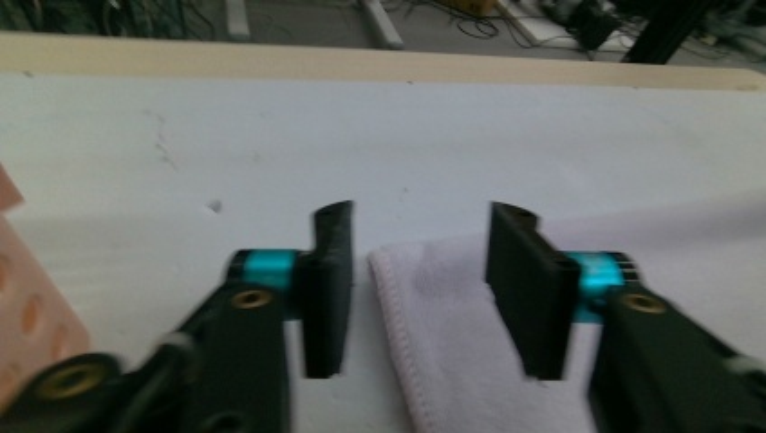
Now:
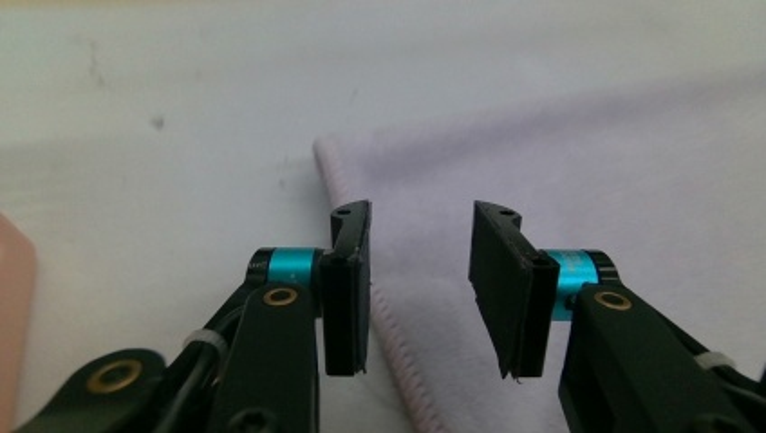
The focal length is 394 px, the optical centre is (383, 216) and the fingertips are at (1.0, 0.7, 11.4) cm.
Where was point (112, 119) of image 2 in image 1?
[173, 199]
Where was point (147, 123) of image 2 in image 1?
[205, 206]
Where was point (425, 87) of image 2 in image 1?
[470, 189]
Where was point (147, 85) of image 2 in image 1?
[207, 165]
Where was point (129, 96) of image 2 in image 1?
[190, 175]
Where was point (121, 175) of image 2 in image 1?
[177, 261]
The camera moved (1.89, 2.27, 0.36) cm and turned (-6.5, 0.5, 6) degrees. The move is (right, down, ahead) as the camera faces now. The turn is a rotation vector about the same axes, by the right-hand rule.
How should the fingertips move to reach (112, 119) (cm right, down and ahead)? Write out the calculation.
In image 1: (173, 199)
Lens distortion: small
Without the rotation = (173, 199) rotated by (6.5, -0.5, -6) degrees = (164, 176)
Shift in y = 176 - 119 = 57 px
Pixels from centre = 176 - 216 = -40 px
Depth = (focal length * move down - pixels from centre * move ahead) / shift = (394 * 2.27 - (-40) * 0.36) / 57 = (894.38 - (-14.4)) / 57 = 908.78 / 57 = 15.9 cm
Right of the camera ~ -11.1 cm
Down from the camera ~ -4.0 cm
Offset = (right, down, depth) - fingertips = (-11.1, -4.0, 15.9) - (1.0, 0.7, 11.4) = (-12.1, -4.7, 4.5) cm
Between the fingers? no
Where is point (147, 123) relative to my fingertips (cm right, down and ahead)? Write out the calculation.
In image 1: (205, 206)
Lens distortion: small
Without the rotation = (205, 206) rotated by (6.5, -0.5, -6) degrees = (197, 180)
Shift in y = 180 - 123 = 57 px
Pixels from centre = 180 - 216 = -36 px
Depth = (focal length * move down - pixels from centre * move ahead) / shift = (394 * 2.27 - (-36) * 0.36) / 57 = (894.38 - (-12.96)) / 57 = 907.34 / 57 = 15.9 cm
Right of the camera = (x - centre x) * depth / focal length = (147 - 383) * 15.9 / 394 = -9.5 cm
Down from the camera = (y - centre y) * depth / focal length = (123 - 216) * 15.9 / 394 = -3.8 cm
Offset = (right, down, depth) - fingertips = (-9.5, -3.8, 15.9) - (1.0, 0.7, 11.4) = (-10.5, -4.5, 4.5) cm
Between the fingers? no
